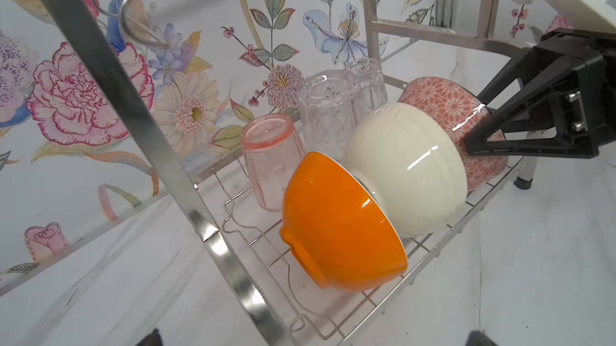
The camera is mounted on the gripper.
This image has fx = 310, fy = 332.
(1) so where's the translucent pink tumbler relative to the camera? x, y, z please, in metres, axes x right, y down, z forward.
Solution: (-0.042, -0.028, 0.300)
